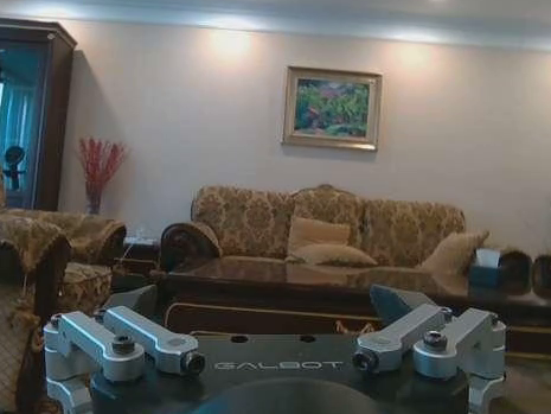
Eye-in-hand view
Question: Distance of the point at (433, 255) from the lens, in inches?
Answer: 132.9 inches.

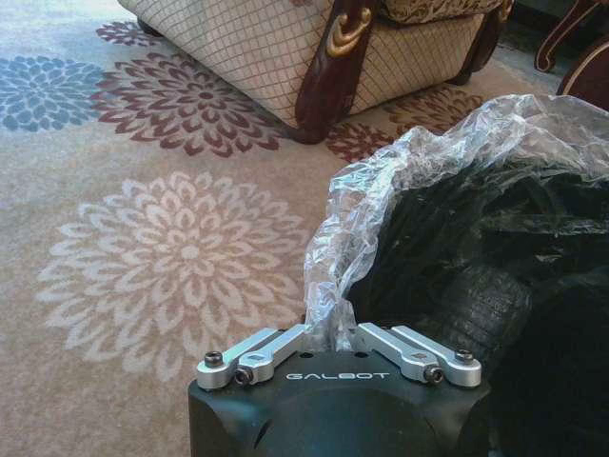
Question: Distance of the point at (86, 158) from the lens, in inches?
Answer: 30.4 inches.

